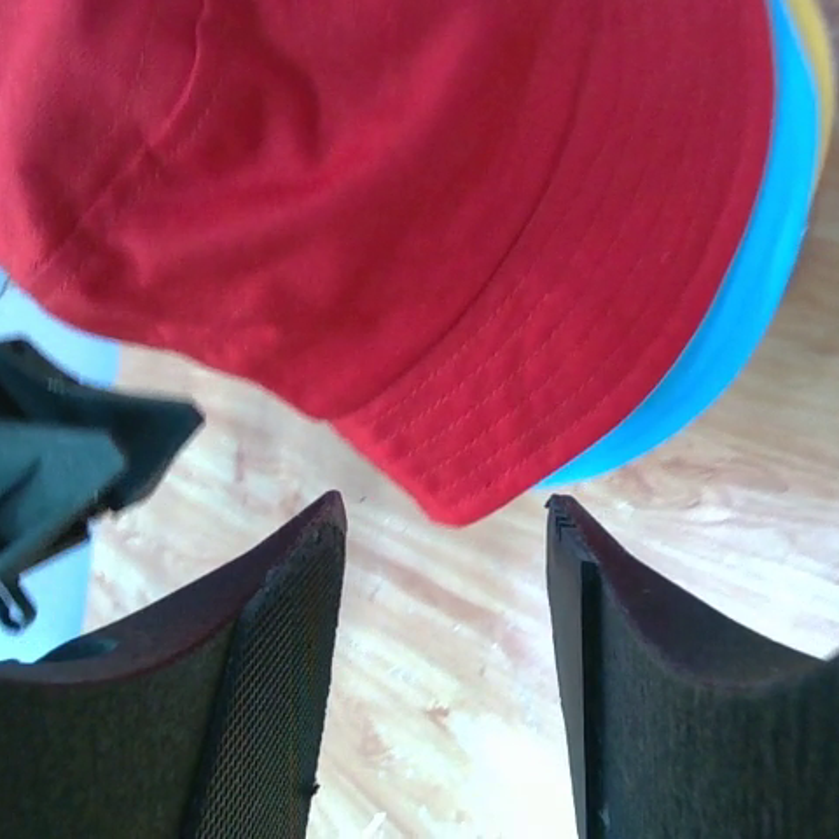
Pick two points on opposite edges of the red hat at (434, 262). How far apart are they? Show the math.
Physical size ≈ 16.1 cm
Edge pixels: (0, 262), (729, 262)
Apparent size = 729 − 0 = 729 px
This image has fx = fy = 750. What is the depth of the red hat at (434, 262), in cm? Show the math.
Distance = focal length × physical size / apparent size = 750 × 16.1 / 729 = 16.6 cm
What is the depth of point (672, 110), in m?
0.167
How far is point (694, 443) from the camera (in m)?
0.317
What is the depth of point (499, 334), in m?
0.183
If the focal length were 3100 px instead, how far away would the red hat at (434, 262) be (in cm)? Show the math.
Distance = focal length × physical size / apparent size = 3100 × 16.1 / 729 = 68.5 cm
